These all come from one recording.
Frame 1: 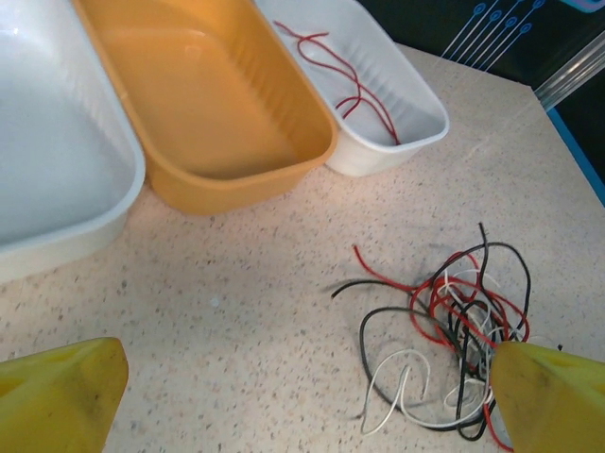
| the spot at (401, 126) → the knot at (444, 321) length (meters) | 0.238 |
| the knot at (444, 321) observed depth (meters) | 0.349 |
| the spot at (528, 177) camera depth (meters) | 0.549 |
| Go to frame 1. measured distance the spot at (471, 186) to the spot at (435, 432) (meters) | 0.309 |
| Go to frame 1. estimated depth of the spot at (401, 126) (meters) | 0.453 |
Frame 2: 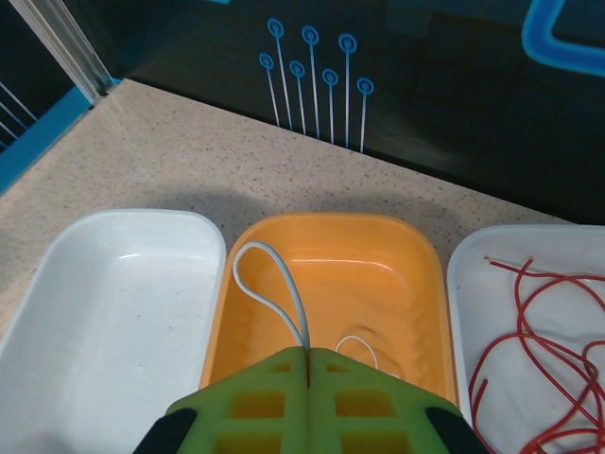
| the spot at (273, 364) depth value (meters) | 0.081 |
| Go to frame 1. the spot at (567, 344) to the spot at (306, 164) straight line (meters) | 0.360 |
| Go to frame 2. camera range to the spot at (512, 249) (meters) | 0.300 |
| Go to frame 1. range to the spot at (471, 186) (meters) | 0.479 |
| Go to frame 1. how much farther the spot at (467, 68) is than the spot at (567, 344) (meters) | 0.250 |
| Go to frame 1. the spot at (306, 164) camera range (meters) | 0.287 |
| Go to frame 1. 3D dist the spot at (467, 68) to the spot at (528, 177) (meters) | 0.238 |
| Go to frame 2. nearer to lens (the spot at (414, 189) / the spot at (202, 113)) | spot at (414, 189) |
